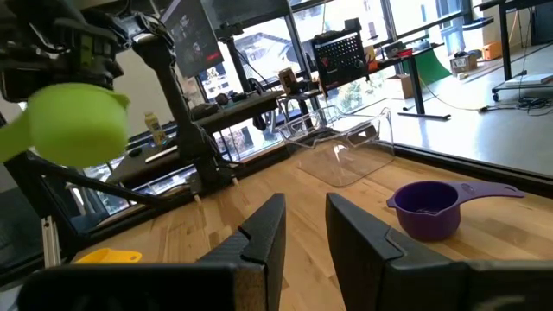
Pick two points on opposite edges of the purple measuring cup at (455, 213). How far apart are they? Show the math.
Physical size ≈ 5.8 cm
Edge pixels: (455, 182), (455, 230)
Size in the image = 230 − 182 = 48 px
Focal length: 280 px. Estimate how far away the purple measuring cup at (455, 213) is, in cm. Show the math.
Distance from the camera = focal length × physical size ÷ size in the image = 280 × 5.8 ÷ 48 = 33.8 cm
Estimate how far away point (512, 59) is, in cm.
367.7
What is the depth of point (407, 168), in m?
0.521
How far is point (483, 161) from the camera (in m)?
0.427
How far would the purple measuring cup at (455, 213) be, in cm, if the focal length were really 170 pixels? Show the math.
Distance from the camera = focal length × physical size ÷ size in the image = 170 × 5.8 ÷ 48 = 20.5 cm
